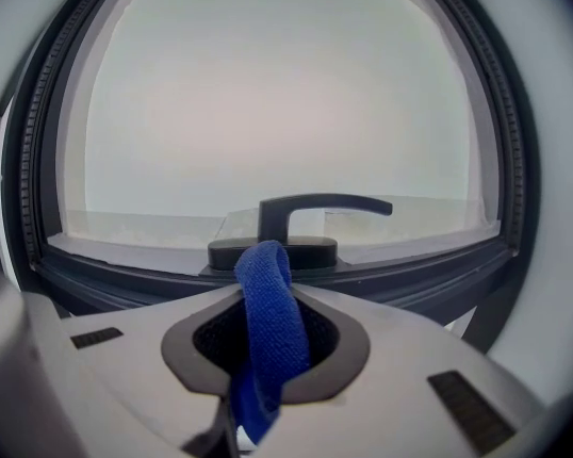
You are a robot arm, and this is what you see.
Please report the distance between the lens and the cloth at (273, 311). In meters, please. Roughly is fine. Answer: 0.08 meters.
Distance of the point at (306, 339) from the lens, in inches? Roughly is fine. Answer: 3 inches.
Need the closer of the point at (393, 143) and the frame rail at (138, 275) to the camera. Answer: The frame rail at (138, 275).
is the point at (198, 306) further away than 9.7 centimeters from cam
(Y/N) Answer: N.
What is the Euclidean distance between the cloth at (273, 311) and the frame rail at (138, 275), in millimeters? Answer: 130 millimeters.
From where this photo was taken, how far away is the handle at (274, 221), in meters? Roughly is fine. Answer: 0.13 meters.
